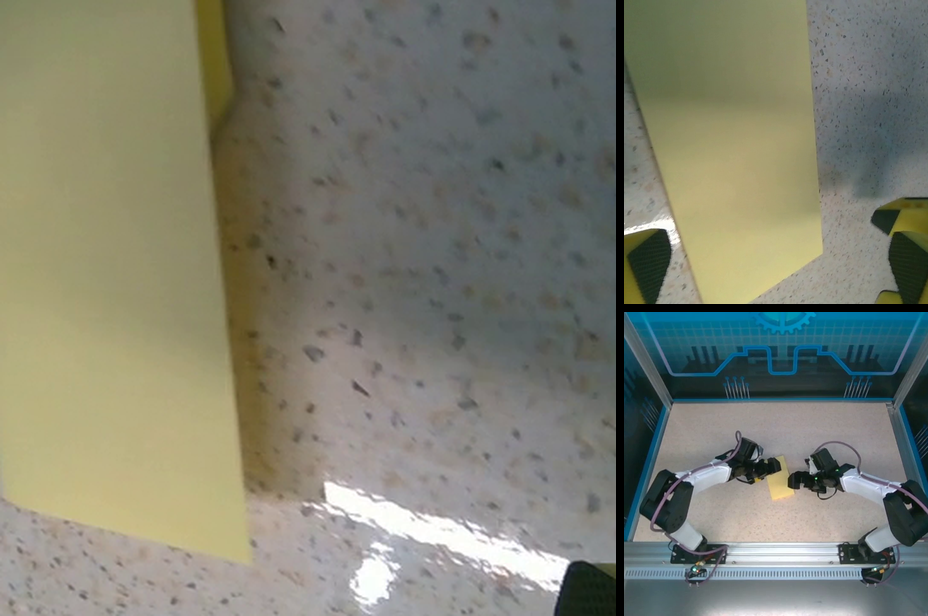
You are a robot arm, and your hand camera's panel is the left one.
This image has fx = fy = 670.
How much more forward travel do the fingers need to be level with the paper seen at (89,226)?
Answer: Roughly 3.4 in.
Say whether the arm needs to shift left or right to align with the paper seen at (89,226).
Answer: Hmm, left.
